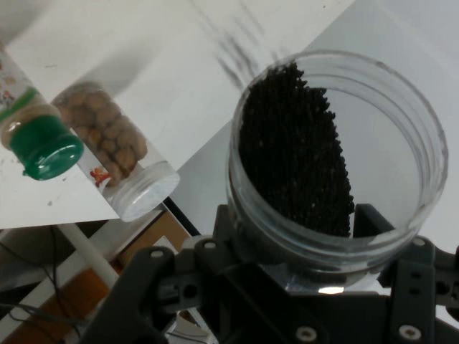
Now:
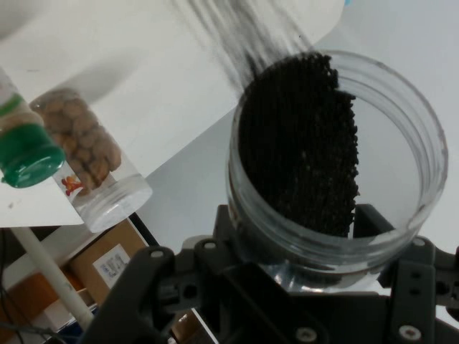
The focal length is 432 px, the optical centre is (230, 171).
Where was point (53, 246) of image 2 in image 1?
[102, 242]
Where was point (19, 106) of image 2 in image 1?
[34, 99]
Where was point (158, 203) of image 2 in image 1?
[197, 193]
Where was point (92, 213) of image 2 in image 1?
[121, 203]
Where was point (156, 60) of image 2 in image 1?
[174, 45]
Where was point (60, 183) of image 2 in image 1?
[89, 176]
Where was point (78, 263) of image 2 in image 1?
[127, 257]
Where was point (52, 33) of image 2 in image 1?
[65, 25]
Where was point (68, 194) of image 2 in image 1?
[98, 186]
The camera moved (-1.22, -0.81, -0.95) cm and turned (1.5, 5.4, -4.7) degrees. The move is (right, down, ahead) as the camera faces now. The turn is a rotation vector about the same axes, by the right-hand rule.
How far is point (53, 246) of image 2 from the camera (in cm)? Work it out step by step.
Same point in image 1: (102, 242)
Lens distortion: small
Without the rotation = (102, 242) rotated by (-1.5, -5.4, 4.7) degrees = (49, 243)
Shift in x = 49 - 53 = -4 px, too small to triangulate
Depth: about 119.7 cm
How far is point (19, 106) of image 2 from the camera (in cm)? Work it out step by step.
Same point in image 1: (34, 99)
Lens distortion: small
Without the rotation = (34, 99) rotated by (-1.5, -5.4, 4.7) degrees = (-10, 89)
Shift in x = -10 - 19 = -29 px
Pixels from centre = -10 - 230 = -240 px
Depth = (focal length * move right - pixels from centre * move ahead) / shift = (432 * (-1.22) - (-240) * (-0.95)) / (-29) = (-527.04 - 228) / (-29) = -755.04 / (-29) = 26.0 cm
